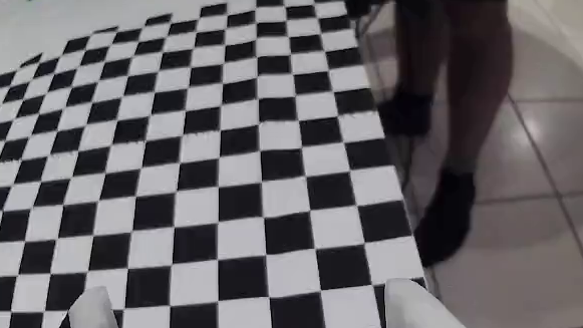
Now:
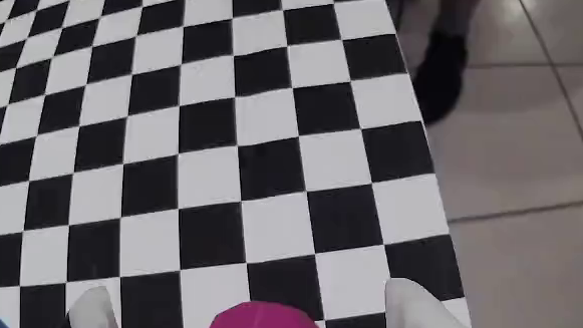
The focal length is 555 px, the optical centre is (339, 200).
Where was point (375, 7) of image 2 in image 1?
[386, 173]
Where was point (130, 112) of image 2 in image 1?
[175, 261]
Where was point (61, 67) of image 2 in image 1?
[108, 211]
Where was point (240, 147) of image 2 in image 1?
[271, 299]
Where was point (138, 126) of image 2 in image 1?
[182, 274]
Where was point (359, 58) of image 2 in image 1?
[372, 222]
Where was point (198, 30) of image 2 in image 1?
[231, 190]
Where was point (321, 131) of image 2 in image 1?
[339, 287]
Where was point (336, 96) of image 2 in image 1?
[352, 256]
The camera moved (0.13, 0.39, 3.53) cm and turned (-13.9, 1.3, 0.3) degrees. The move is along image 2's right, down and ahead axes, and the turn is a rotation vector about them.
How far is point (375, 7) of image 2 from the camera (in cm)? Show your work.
Same point in image 1: (386, 173)
Lens distortion: too large to triangulate
Depth ~ 20.5 cm
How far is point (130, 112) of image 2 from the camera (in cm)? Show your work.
Same point in image 1: (175, 261)
Lens distortion: too large to triangulate
Depth ~ 18.2 cm
